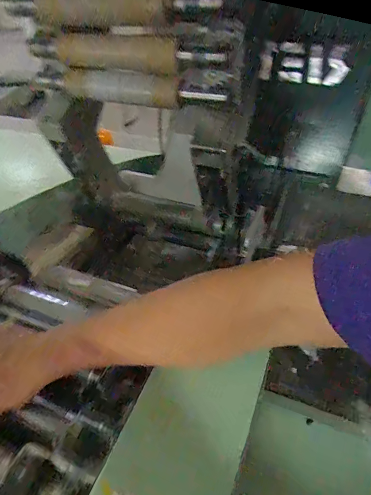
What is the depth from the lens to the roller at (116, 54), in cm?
40.1
